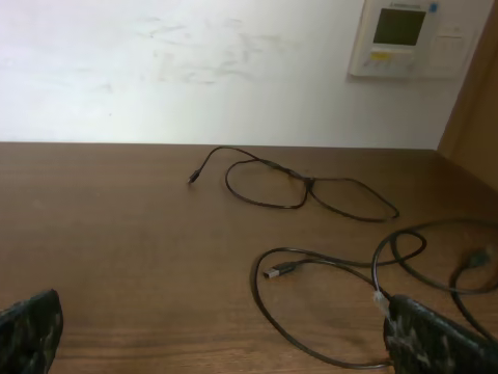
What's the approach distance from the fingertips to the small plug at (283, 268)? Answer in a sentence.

For the fingertips to be even with the small plug at (283, 268), the arm must advance 0.213 metres.

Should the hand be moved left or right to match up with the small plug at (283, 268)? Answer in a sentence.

To line up with the small plug at (283, 268), the gripper must shift right.

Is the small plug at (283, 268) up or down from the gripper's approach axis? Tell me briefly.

It's down in the gripper's frame.

